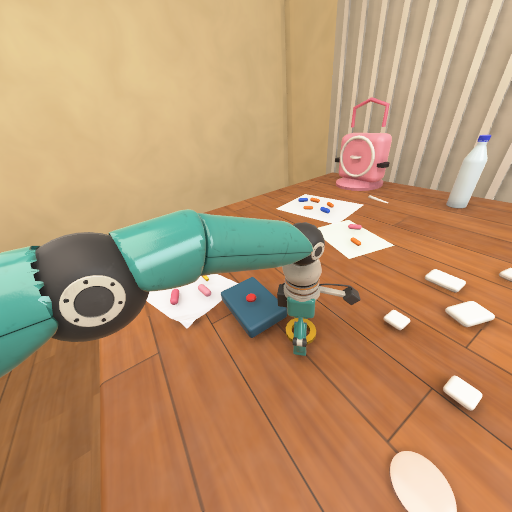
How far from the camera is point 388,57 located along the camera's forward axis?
55.36 inches

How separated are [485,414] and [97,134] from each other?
234.7 centimetres

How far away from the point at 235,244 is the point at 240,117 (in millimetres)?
2351

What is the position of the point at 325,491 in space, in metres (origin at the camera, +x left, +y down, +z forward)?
(-0.093, 0.314, 0.289)

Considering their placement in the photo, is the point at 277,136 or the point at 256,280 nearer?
the point at 256,280

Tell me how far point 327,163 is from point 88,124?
6.554 ft

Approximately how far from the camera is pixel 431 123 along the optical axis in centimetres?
133.5

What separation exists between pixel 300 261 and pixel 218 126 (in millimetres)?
2177

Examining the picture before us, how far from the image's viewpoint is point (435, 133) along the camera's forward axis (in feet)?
4.43

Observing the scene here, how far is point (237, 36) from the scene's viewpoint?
1.86m

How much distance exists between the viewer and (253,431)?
35.2 cm

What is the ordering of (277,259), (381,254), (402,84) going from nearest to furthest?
(277,259)
(381,254)
(402,84)

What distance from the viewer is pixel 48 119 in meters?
1.48

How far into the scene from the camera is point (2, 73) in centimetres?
130.6

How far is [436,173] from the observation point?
4.611 ft

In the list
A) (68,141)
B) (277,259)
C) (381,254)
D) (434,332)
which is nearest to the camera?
(277,259)

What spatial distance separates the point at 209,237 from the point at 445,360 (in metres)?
0.50

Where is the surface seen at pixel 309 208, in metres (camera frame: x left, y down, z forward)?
(-0.262, -0.233, 1.063)

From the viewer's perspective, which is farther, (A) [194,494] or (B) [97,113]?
(B) [97,113]

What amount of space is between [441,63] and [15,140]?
8.757 feet

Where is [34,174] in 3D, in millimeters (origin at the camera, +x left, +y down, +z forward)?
(1589, -585, 1555)

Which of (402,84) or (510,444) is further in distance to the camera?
(402,84)

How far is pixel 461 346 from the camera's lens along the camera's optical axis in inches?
16.95
